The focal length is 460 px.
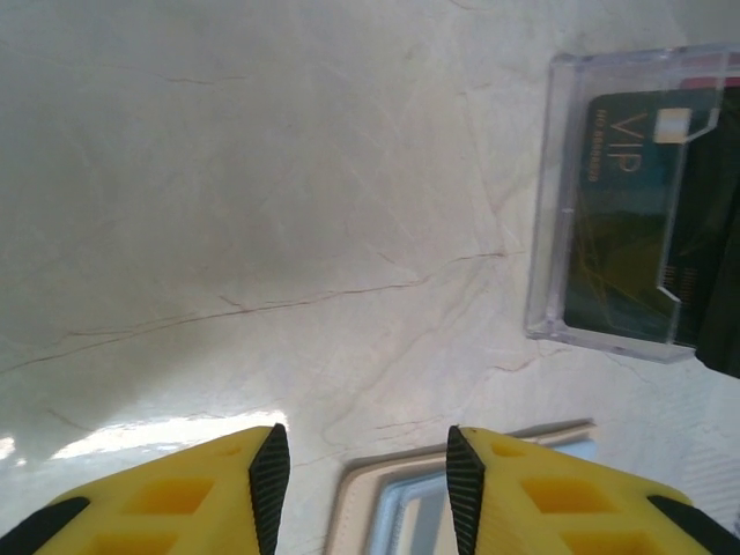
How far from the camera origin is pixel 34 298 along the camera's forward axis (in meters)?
0.089

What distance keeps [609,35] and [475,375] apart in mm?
141

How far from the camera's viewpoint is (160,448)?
110 mm

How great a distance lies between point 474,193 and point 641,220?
2.43 inches

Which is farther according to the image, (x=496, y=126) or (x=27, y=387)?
(x=496, y=126)

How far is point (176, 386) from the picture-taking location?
109 mm

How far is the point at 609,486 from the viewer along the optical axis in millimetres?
64

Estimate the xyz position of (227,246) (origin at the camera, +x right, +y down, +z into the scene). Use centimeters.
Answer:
(-3.3, -0.8, 10.8)

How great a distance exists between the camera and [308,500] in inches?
5.50

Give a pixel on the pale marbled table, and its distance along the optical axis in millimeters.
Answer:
[231, 208], 107 millimeters

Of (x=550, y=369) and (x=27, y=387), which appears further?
(x=550, y=369)

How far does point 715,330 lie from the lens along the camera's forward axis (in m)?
0.144

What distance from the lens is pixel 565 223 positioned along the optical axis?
0.584 feet

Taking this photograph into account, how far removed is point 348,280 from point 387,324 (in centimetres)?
2.2

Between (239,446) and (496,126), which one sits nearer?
(239,446)

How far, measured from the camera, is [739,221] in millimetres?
138

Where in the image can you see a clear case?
[554,208]

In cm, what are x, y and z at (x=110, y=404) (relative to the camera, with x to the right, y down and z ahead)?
(-5.7, 2.8, 10.1)

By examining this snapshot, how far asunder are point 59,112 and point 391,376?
0.111 m

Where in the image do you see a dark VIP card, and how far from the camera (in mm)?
(623,220), 162 mm
